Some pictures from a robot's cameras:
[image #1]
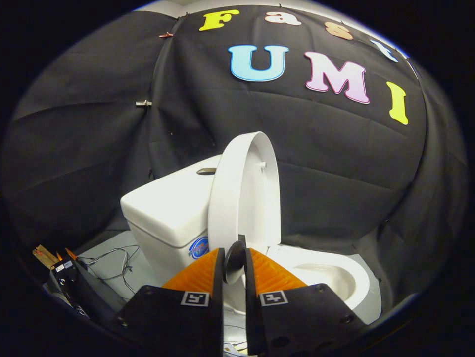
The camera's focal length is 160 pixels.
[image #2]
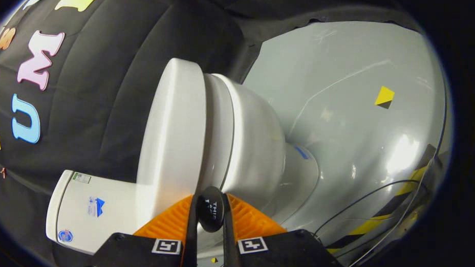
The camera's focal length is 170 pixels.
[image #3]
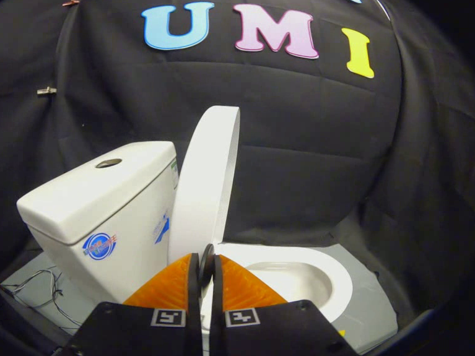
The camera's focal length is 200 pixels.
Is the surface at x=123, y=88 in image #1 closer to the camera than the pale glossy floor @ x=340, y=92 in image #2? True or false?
false
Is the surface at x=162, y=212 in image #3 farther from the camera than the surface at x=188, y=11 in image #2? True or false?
false
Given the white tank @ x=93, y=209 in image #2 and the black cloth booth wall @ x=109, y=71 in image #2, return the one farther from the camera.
the black cloth booth wall
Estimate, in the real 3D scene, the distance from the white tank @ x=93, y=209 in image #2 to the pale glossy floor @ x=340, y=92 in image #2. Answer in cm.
~66.4 centimeters
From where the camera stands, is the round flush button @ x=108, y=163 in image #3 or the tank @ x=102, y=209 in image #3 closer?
the tank
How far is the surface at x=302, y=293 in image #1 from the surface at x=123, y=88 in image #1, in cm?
~108.2 centimeters
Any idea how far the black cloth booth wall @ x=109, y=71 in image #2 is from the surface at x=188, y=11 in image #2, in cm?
~47.9 centimeters
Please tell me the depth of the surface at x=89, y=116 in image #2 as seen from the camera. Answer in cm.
~54.4 centimeters
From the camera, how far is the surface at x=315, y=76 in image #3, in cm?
~67.2 centimeters
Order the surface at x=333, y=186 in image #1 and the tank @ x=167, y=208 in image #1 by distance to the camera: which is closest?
the tank @ x=167, y=208 in image #1
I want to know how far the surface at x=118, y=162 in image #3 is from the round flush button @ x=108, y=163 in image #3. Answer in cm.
~1.8 centimeters
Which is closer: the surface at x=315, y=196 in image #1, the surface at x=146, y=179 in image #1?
the surface at x=315, y=196 in image #1
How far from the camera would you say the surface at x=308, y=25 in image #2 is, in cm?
~43.1 centimeters
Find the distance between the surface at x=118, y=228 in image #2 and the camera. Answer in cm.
~25.0 centimeters
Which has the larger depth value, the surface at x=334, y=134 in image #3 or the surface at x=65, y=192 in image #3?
the surface at x=334, y=134 in image #3
